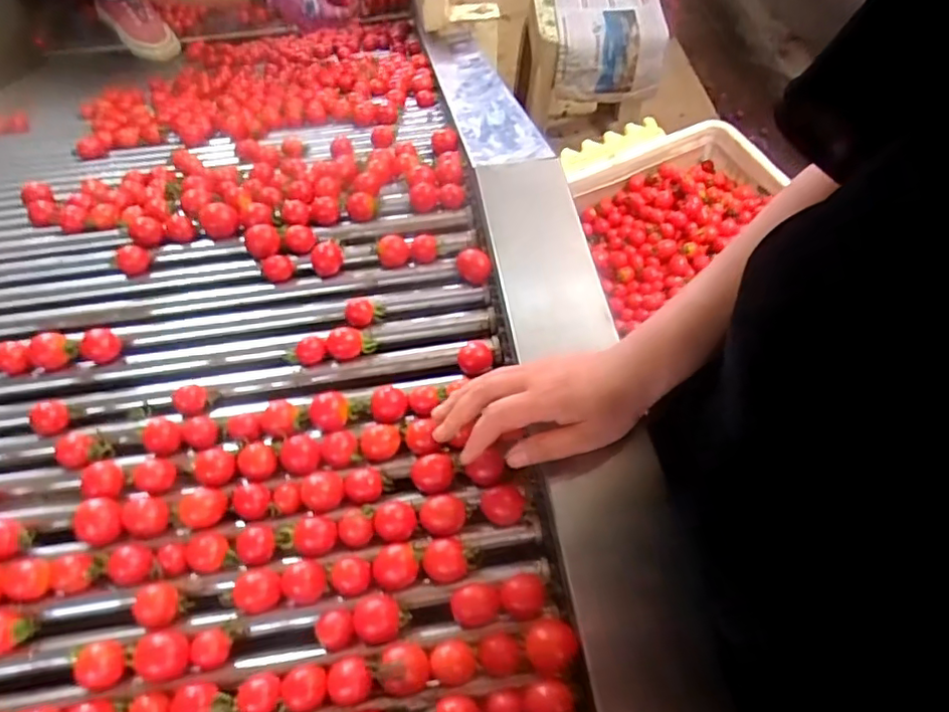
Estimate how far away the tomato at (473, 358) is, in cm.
51.1
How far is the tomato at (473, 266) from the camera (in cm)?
56.1
